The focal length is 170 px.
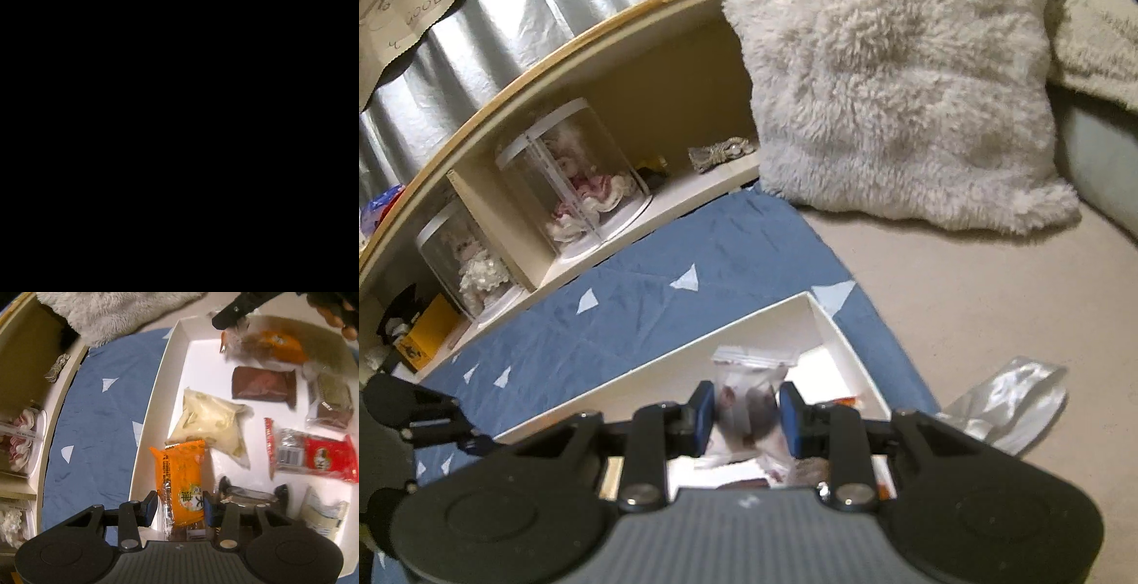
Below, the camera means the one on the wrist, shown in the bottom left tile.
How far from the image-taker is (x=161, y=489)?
139 mm

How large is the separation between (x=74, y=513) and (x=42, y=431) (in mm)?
240

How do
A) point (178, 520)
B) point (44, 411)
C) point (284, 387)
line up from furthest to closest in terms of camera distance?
1. point (44, 411)
2. point (284, 387)
3. point (178, 520)

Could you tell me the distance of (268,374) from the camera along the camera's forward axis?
17.2 cm

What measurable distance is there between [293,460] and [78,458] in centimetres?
31.9

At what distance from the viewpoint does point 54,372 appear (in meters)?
0.348

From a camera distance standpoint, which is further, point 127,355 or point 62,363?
point 62,363

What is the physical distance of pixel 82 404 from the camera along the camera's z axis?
11.29 inches

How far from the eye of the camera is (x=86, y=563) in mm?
43

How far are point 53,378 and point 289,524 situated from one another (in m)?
0.580

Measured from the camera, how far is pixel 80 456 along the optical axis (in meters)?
0.263

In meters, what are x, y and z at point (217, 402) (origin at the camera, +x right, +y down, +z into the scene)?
(0.040, -0.056, 0.166)

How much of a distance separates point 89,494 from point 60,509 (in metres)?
0.097

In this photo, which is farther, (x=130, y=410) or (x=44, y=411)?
(x=44, y=411)

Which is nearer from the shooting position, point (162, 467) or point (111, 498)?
point (162, 467)

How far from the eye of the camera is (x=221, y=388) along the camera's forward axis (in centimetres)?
20.7

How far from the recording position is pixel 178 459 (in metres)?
0.144

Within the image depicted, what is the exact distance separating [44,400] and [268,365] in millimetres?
579

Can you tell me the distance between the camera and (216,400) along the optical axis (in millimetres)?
167

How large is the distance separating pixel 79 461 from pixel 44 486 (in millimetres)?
148

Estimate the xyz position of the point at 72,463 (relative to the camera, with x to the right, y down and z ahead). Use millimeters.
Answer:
(-200, 15, 268)

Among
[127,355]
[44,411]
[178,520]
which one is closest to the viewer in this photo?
[178,520]

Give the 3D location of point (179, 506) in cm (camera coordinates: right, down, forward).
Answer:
(0.0, 4.0, 13.0)
